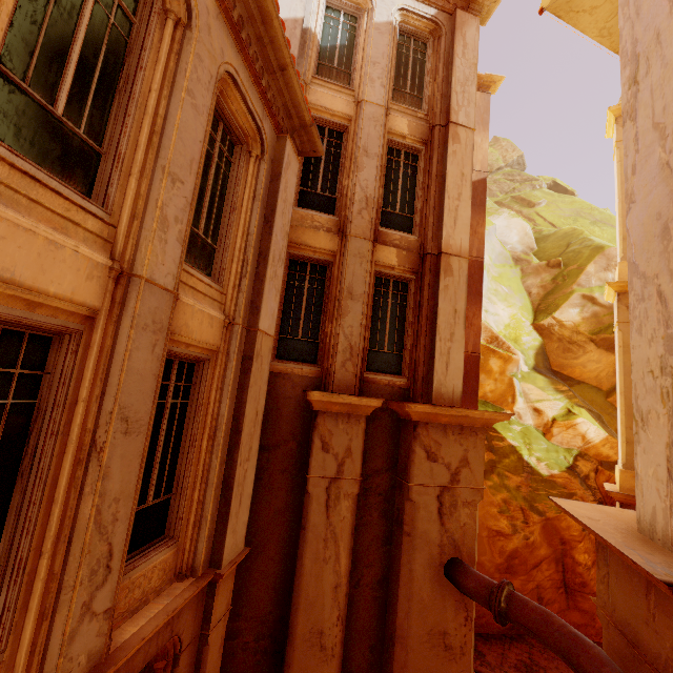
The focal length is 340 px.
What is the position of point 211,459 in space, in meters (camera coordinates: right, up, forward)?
(-1.94, -1.91, 5.25)

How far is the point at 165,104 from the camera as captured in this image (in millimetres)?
3791

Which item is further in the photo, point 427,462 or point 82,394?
point 427,462

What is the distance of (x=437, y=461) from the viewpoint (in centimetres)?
766

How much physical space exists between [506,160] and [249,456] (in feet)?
138

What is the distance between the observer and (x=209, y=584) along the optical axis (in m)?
5.31

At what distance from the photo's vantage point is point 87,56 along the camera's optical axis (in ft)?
10.6

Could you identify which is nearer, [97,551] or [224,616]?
[97,551]

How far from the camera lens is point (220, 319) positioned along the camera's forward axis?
536cm

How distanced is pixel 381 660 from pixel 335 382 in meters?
6.12

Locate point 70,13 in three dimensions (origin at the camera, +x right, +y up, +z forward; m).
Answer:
(-2.41, 2.93, 3.05)

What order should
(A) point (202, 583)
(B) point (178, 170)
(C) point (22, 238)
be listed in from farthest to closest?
(A) point (202, 583)
(B) point (178, 170)
(C) point (22, 238)

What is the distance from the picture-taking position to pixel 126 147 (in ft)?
11.5

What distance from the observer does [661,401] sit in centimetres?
475

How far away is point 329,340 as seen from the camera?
8.00 m

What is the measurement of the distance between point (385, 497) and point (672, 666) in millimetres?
4791

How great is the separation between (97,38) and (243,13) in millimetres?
2476

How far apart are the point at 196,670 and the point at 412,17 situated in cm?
1588

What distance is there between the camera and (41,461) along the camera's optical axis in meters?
2.96

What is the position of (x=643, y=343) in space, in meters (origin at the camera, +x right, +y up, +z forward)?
(4.79, -0.11, 5.26)

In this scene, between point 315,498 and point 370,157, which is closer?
point 315,498

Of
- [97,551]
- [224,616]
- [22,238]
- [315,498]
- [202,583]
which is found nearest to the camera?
[22,238]

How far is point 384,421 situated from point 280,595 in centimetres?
423
